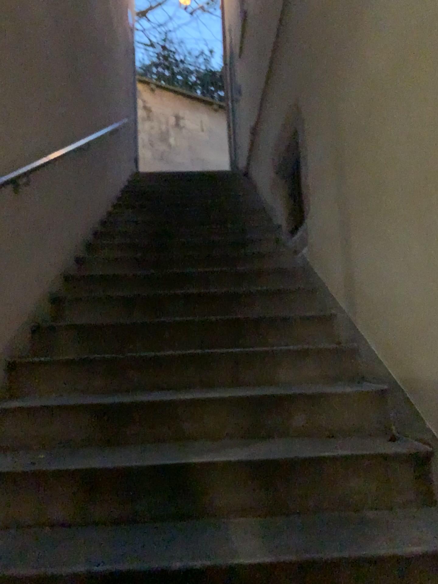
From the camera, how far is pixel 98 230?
434cm

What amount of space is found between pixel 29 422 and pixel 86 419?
8.9 inches

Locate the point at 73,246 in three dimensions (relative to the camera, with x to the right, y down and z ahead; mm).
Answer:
(-1043, -283, 3520)

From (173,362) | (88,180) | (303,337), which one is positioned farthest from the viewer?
(88,180)

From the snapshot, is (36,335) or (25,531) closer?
(25,531)

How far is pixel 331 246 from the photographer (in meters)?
2.68

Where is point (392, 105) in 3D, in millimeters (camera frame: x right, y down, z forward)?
(628, -651, 1762)

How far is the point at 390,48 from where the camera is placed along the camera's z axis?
69.8 inches

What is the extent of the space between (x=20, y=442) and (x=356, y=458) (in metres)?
1.21

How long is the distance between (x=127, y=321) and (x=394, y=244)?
4.87 feet

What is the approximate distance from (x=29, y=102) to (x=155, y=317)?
54.8 inches

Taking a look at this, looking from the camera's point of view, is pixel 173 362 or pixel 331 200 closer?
pixel 173 362

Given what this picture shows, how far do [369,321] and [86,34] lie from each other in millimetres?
3303

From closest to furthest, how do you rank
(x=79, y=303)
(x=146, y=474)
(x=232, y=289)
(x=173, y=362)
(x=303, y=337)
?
(x=146, y=474), (x=173, y=362), (x=303, y=337), (x=79, y=303), (x=232, y=289)

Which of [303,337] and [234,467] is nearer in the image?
[234,467]

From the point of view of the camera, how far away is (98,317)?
2744 mm

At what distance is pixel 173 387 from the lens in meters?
2.15

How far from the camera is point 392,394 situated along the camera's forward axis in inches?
75.8

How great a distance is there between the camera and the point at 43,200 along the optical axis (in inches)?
111

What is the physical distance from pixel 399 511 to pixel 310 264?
1.81m

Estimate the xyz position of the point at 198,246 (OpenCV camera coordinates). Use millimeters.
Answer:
(-157, -316, 3939)

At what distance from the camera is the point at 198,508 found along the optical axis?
154 centimetres

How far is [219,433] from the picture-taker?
188cm
